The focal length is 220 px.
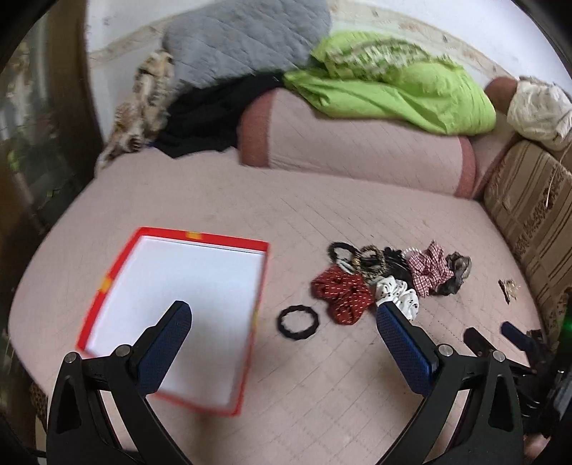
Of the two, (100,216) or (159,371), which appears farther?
(100,216)

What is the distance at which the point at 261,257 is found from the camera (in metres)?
0.358

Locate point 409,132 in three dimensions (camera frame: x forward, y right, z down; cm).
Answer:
(51.4, 36.3, -31.3)

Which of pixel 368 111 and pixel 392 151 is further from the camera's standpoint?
pixel 392 151

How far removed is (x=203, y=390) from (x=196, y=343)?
0.064 m

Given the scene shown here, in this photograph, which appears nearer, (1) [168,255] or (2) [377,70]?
(1) [168,255]

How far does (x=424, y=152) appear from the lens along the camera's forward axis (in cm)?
52.2

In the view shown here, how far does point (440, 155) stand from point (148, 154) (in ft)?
3.123

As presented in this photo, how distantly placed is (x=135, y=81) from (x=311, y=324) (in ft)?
3.286

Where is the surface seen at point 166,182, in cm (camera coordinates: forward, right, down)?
(51.2, -31.4, -15.2)

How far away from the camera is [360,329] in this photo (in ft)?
0.944

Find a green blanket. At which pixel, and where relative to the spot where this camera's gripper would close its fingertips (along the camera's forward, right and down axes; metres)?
[393, 93], offset (0.327, 0.302, -0.441)

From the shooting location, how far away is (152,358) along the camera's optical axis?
0.064m

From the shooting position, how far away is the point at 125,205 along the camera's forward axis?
45.0 cm

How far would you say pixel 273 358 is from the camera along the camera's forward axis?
255 millimetres

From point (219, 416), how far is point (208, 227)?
33.1 centimetres

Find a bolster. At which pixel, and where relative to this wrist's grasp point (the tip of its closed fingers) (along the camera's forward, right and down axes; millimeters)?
(358,157), offset (431, 204, -265)

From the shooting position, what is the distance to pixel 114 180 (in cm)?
53.0

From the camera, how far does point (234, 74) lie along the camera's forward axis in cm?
54.5

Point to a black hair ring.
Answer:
(297, 321)
